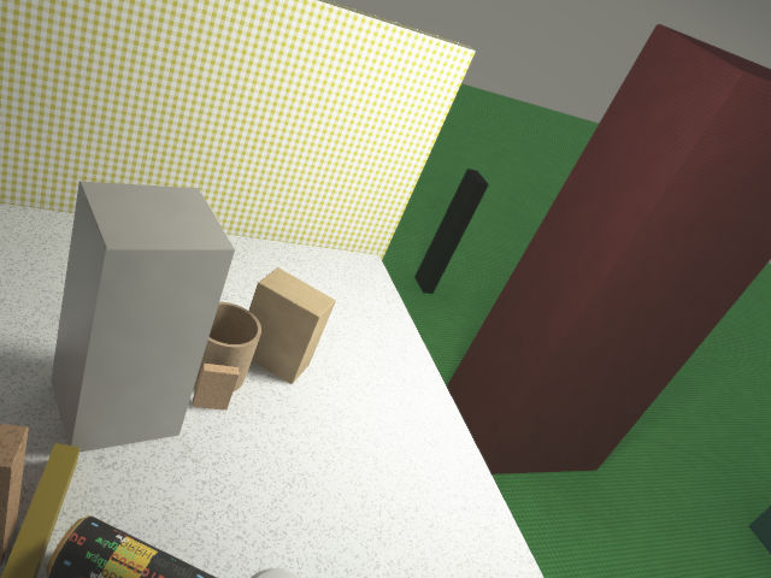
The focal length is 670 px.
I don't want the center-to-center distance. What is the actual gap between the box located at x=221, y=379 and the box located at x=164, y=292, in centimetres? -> 2.5
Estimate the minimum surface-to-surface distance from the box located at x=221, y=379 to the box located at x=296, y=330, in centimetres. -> 7.8
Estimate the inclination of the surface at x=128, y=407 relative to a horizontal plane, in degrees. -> 90
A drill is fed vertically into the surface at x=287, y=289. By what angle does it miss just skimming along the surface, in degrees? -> 89
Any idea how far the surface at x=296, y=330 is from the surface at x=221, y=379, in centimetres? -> 10.6
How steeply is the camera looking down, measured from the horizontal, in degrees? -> 31
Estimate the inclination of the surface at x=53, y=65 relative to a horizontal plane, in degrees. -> 90
